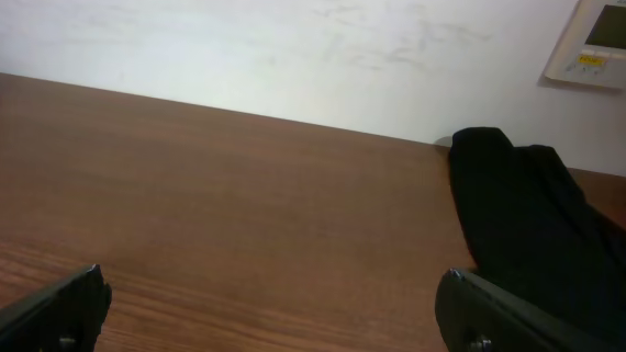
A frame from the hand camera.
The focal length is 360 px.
I'm aiming for the black garment at (546, 246): left or right from here? Tell me briefly.
Answer: My answer: right.
Teleop check — nudging the hand 0.33m forward, would it still be short of the black garment at (546, 246)? Write 1 for yes and 0 for no.
Answer: 0
